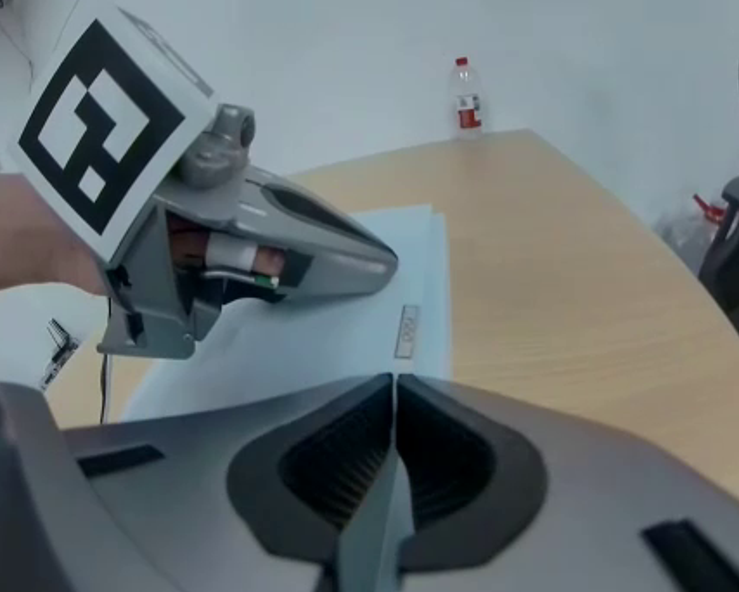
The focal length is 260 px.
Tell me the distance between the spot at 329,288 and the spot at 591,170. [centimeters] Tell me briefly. About 95.7 cm.
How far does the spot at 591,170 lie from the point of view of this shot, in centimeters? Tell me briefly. Somewhere near 60.4 cm.
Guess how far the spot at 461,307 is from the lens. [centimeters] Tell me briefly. Maybe 23.7 cm.
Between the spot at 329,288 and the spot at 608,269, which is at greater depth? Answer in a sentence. The farther one is the spot at 608,269.
